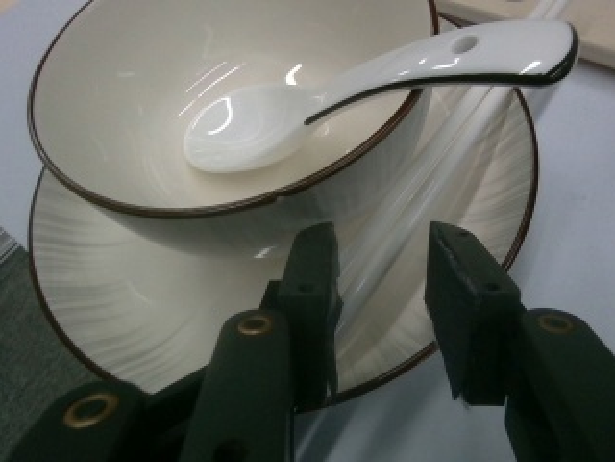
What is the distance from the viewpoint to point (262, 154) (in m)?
0.148

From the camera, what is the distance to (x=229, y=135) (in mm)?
157

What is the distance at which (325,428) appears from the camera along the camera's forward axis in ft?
0.434

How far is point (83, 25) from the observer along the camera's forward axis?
14.1 cm

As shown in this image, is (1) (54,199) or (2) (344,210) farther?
(1) (54,199)

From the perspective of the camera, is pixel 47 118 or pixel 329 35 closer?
pixel 47 118

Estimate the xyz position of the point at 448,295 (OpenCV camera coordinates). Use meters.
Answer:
(0.029, 0.013, 0.082)

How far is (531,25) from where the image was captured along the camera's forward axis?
0.265 feet

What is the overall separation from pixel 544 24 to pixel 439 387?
0.346 feet

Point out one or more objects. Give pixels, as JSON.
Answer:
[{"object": "clear rod", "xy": [416, 197]}]

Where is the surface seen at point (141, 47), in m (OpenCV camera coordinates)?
(-0.058, -0.064, 0.151)

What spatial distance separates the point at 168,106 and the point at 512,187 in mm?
125

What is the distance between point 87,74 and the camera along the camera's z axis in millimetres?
140

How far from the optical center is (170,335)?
148 millimetres

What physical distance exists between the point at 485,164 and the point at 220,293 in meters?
0.108

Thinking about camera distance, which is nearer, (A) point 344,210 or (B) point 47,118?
(A) point 344,210

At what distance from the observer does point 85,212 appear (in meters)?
0.171

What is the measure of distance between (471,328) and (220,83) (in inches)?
5.20
